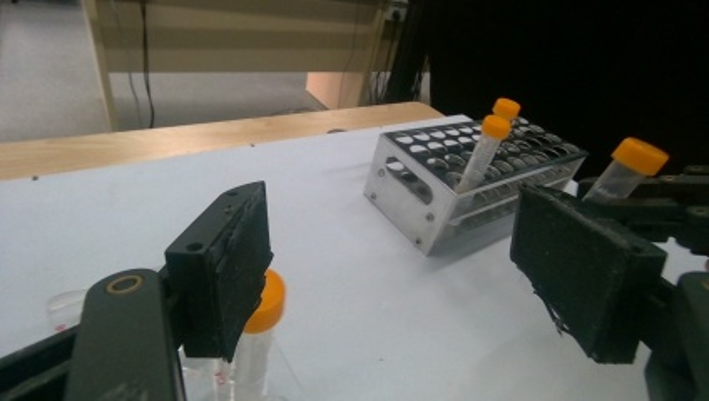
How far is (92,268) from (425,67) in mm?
1495

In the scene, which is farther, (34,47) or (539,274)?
(34,47)

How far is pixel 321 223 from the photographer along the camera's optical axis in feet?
1.121

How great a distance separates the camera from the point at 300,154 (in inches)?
16.94

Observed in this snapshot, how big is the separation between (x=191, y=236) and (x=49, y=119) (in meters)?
1.995

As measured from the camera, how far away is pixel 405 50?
145.5 cm

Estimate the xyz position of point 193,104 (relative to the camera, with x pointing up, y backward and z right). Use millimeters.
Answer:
(517, -1941, -865)

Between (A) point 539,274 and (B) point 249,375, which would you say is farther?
(B) point 249,375

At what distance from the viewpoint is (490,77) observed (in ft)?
4.162

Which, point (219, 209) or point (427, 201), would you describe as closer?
point (219, 209)

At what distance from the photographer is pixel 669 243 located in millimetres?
444

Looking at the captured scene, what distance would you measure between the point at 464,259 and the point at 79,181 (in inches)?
13.97

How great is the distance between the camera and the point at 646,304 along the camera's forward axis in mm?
67

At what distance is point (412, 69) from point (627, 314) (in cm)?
156.0

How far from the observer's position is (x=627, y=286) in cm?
6.7

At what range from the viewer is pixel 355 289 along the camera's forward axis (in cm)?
28.6

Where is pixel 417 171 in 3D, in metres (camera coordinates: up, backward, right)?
(0.026, -0.320, 0.055)
